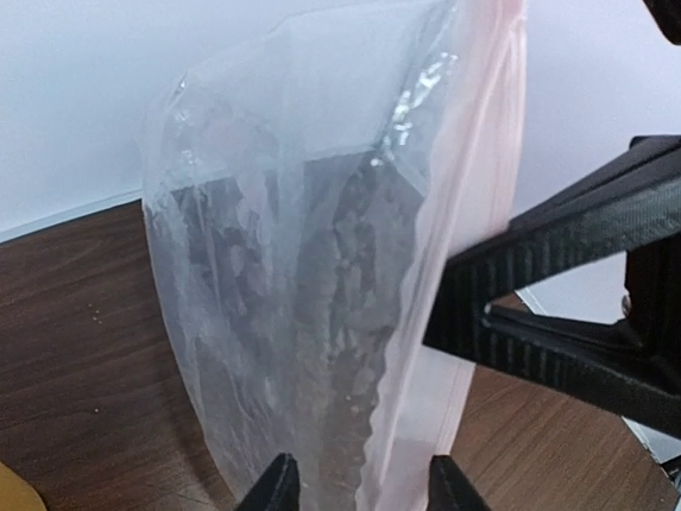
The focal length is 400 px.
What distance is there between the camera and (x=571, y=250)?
0.065 m

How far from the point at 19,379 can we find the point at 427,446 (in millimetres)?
363

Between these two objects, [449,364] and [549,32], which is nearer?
[449,364]

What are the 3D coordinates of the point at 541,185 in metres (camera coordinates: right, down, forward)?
(0.269, -0.095, 0.485)

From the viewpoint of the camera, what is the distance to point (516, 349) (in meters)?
0.074

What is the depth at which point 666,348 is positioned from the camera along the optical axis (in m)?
0.067

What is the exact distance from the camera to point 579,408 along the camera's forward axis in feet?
1.290

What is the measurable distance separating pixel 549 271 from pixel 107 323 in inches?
14.82

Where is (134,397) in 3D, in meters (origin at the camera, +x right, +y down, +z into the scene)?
(-0.176, 0.119, 0.296)

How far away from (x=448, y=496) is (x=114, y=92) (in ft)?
1.506

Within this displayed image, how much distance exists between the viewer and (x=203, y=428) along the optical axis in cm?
27.2

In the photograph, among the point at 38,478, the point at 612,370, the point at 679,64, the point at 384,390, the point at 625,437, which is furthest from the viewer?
the point at 625,437

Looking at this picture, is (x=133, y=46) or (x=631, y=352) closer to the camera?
(x=631, y=352)

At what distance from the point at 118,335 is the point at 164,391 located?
0.240ft

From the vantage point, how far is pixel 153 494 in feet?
0.810

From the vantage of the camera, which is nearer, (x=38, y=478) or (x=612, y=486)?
(x=38, y=478)

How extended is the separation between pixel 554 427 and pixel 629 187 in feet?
1.348

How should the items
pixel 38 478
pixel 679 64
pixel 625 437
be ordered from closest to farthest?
1. pixel 38 478
2. pixel 679 64
3. pixel 625 437

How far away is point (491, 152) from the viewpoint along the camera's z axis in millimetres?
72

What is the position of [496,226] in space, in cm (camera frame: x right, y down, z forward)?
(3.1, -0.6, 7.6)

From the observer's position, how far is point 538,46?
16.89 inches

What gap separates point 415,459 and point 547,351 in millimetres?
45

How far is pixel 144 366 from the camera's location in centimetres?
31.7
